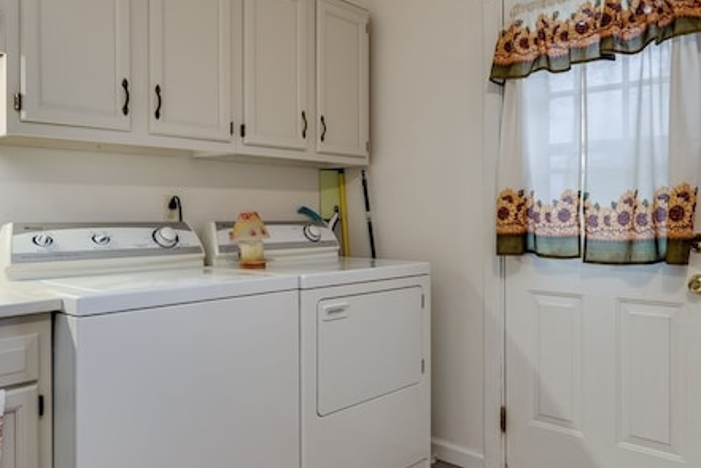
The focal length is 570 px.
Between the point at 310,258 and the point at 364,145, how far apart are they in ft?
2.17

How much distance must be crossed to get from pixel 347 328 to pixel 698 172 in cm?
137

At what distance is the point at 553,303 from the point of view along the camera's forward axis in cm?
230

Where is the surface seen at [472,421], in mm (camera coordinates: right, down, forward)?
(566, 857, 2590)

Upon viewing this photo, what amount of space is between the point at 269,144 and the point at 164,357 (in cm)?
112

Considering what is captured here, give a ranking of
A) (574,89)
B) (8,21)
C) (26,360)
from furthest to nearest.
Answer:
(574,89)
(8,21)
(26,360)

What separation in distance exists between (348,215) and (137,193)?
109 cm

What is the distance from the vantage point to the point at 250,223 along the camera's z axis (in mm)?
2443

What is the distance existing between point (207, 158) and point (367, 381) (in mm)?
1218

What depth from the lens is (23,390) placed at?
5.09ft

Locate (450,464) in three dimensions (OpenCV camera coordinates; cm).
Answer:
(47, 107, 264)

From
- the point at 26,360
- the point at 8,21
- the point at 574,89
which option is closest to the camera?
the point at 26,360

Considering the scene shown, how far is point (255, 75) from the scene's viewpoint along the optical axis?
2445 mm

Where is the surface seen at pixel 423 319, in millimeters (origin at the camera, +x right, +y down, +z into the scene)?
(323, 370, 2465)

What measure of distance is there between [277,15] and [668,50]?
1.59m

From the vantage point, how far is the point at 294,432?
1.99 meters

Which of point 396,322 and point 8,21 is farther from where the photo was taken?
point 396,322

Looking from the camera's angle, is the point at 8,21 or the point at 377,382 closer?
the point at 8,21

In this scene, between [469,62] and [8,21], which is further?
[469,62]

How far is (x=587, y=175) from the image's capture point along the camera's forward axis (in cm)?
212

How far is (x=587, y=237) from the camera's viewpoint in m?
2.11

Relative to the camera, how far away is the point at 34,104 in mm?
1880

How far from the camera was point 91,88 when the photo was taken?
200 cm
